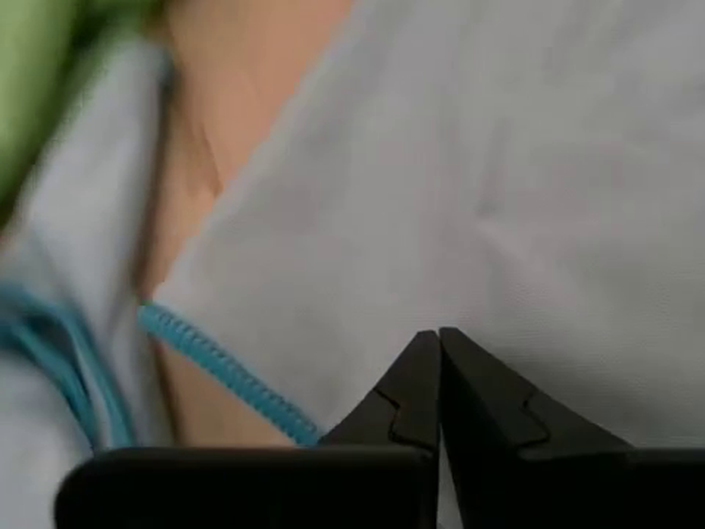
Operator: In terms of depth, which comes first from the camera: the spot at pixel 507,65 or the spot at pixel 373,422?
Robot: The spot at pixel 373,422
Operator: Along the viewing direction, how far away is the spot at pixel 225,319 (mm)?
Robot: 131 millimeters
Operator: Could you tell me how far apart the spot at pixel 541,309 and the spot at pixel 538,215 really are (mm)?
Robot: 21 millimeters
Operator: Which is nearer in depth, the spot at pixel 517,379 or the spot at pixel 538,215?
Robot: The spot at pixel 517,379
Operator: How far away does the spot at pixel 627,350 sit from the point where this was shot (mm)?
Robot: 88 millimeters
